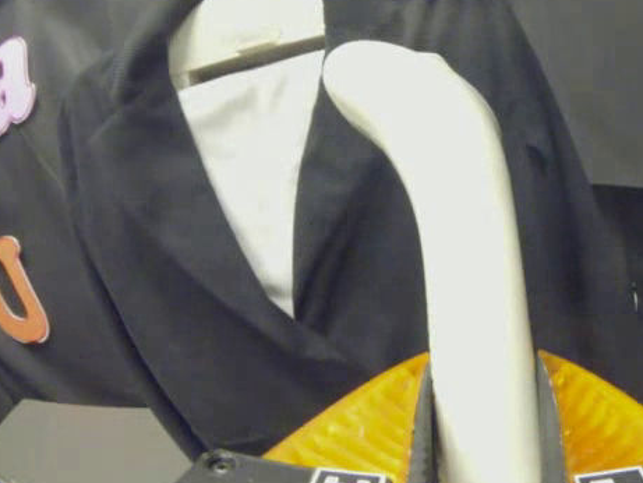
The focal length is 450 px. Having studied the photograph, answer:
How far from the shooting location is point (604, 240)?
320mm

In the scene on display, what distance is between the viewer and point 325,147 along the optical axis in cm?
29.5

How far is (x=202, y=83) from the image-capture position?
0.330 meters

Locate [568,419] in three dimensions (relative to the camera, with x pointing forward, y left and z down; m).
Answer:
(0.092, -0.055, 0.054)

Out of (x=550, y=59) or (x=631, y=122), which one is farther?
(x=550, y=59)

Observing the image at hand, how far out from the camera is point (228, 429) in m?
0.352

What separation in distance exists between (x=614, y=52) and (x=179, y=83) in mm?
547

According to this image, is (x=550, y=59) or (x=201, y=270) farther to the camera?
(x=550, y=59)

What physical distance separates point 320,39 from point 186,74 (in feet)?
0.373

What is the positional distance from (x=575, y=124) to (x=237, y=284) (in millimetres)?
585

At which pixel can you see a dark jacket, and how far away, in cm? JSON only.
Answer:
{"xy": [175, 253], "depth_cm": 29.9}

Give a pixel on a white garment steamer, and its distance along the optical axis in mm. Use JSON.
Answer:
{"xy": [460, 253], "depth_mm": 122}

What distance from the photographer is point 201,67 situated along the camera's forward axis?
0.328 m

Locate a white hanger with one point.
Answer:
[255,16]

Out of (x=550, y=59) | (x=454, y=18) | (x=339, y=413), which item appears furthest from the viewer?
(x=550, y=59)

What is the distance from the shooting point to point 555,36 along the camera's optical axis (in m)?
0.586

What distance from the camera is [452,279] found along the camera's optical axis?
0.402 ft

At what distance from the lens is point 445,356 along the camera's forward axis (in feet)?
0.390

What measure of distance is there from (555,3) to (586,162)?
1.038 feet

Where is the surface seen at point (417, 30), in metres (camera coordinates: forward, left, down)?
(0.292, -0.061, -0.177)
